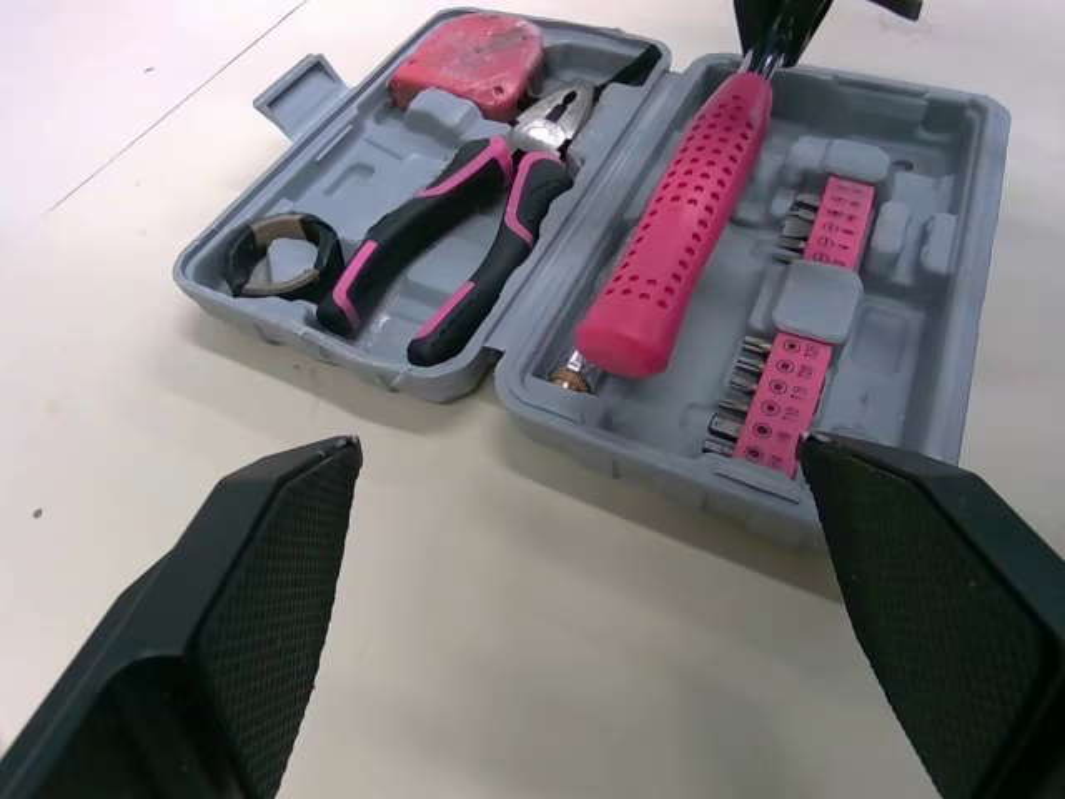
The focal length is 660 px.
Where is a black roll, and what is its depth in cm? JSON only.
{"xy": [275, 253], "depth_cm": 22.7}
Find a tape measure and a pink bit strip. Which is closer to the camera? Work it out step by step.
Tape measure: pixel (470, 52), depth: about 26.9 cm
Pink bit strip: pixel (784, 403), depth: about 17.2 cm
Comparison: 17.2 < 26.9
Answer: pink bit strip
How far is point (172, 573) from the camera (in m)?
0.061
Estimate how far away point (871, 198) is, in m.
0.212
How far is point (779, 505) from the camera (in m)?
0.151
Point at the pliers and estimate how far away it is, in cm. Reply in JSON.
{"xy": [405, 237], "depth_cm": 22.2}
